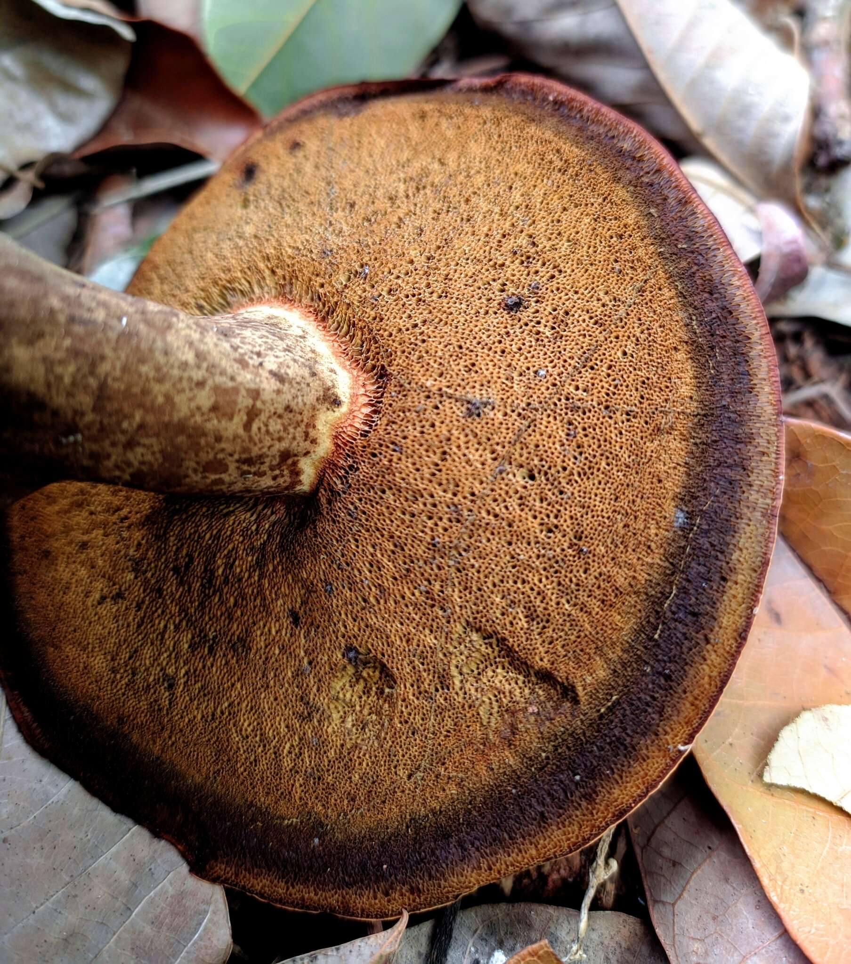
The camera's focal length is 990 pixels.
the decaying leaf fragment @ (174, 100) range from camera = 138 millimeters.
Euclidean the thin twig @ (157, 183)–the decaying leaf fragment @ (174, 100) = 12 millimeters.
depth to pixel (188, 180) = 143 millimeters.
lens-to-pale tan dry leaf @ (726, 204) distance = 130 millimeters.
